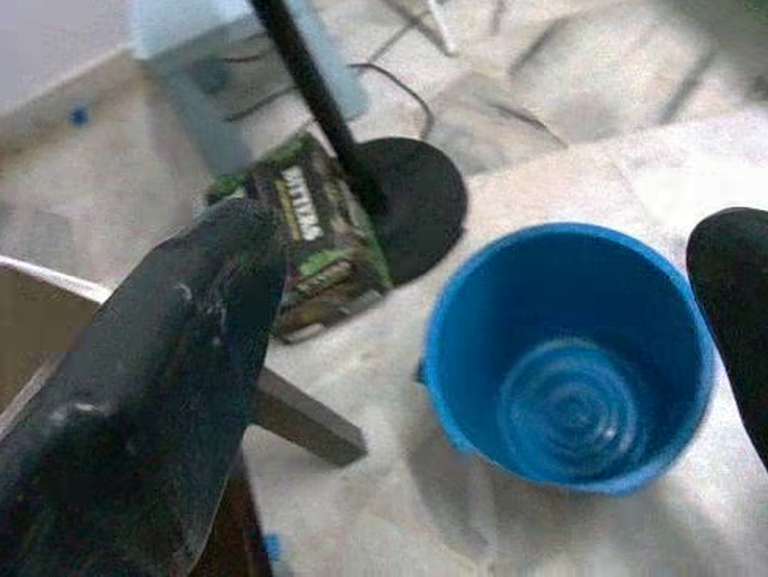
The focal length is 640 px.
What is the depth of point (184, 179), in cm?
114.0
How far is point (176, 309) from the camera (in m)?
0.07
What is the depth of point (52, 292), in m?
0.34
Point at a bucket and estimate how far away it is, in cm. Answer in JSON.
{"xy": [571, 364], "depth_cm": 81.8}
